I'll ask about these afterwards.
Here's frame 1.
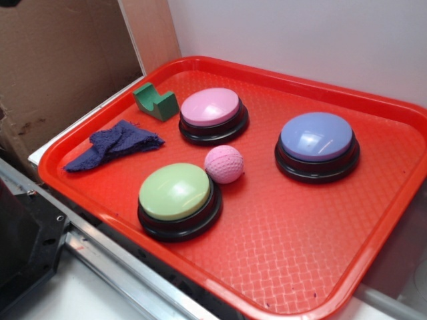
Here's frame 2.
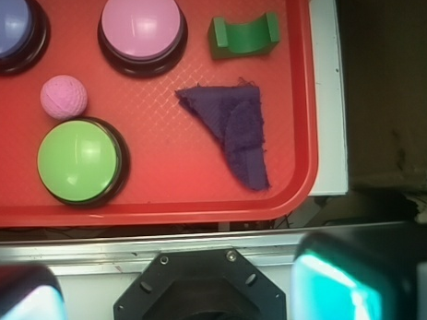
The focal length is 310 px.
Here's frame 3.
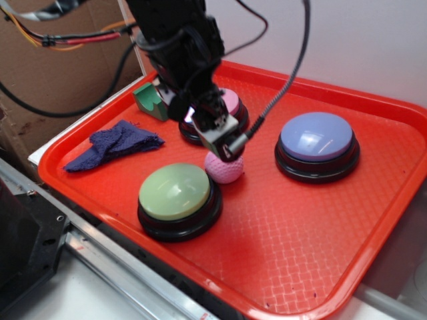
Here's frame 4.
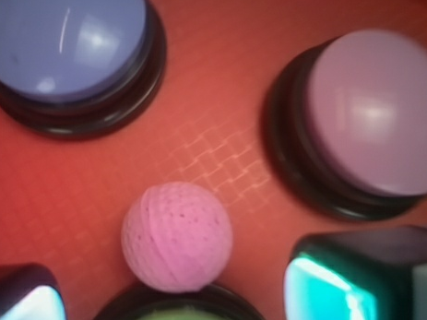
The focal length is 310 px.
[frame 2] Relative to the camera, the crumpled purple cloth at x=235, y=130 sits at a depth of 275 millimetres.
